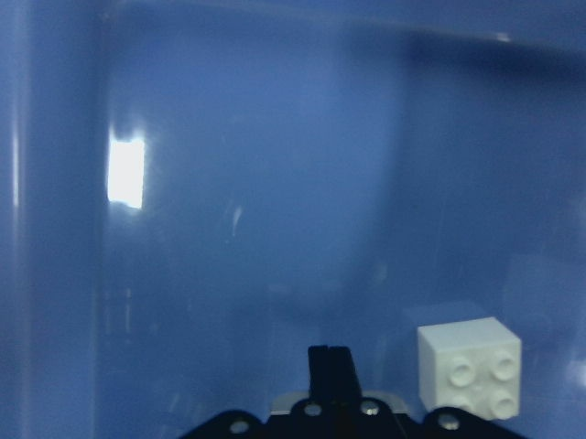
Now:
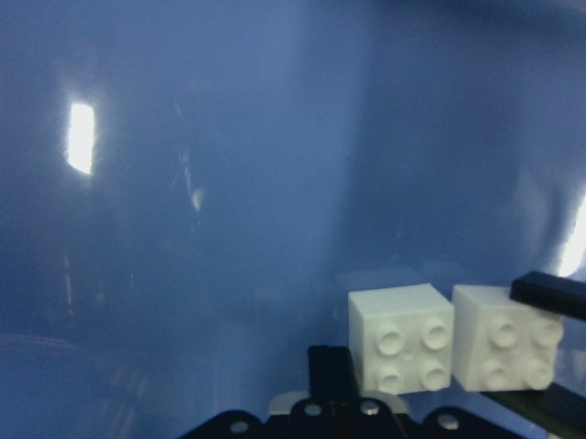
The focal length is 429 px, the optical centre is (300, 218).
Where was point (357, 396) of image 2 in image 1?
on the gripper
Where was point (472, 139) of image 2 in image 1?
[531, 183]
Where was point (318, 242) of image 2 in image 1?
[389, 281]
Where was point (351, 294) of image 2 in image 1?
[420, 328]
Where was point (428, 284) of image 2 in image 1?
[493, 318]
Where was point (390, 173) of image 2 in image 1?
[455, 216]
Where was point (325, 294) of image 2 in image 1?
[396, 327]
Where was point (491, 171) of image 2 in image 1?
[551, 211]
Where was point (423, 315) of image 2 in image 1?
[494, 349]
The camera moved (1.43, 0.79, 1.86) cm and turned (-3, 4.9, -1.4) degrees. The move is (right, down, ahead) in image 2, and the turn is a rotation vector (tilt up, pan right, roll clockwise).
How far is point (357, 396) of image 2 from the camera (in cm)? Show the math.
Same point in image 1: it moves with the camera, so can't triangulate
Estimated depth ≈ 12.0 cm
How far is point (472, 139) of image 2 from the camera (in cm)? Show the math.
Same point in image 1: (531, 183)
Lens distortion: small
Corrected for the turn = (531, 183) rotated by (3, -4.9, 1.4) degrees = (488, 167)
Parallax in y = 167 - 139 = 28 px
Pixels from centre = 167 - 218 = -51 px
Depth = (focal length × move down - pixels from centre × move ahead) / parallax = (429 × 0.79 - (-51) × 1.86) / 28 = (338.91 - (-94.86)) / 28 = 433.77 / 28 = 15.5 cm
